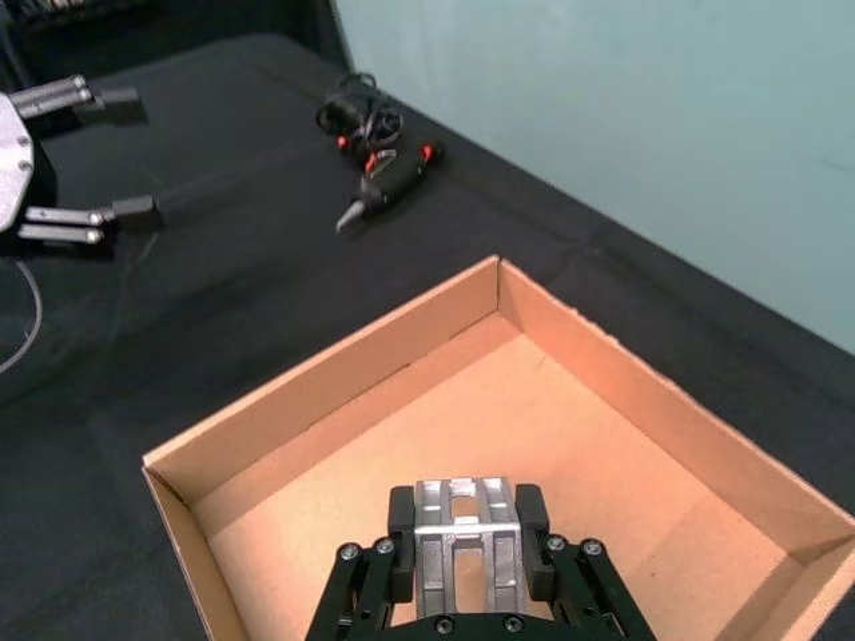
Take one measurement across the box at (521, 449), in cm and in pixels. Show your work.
Real span ≈ 24.9 cm
Endpoints: (156, 449), (759, 449)
Span in the image = 759 - 156 = 603 px
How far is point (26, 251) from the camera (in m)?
0.25
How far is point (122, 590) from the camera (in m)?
0.22
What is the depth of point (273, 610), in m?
0.21
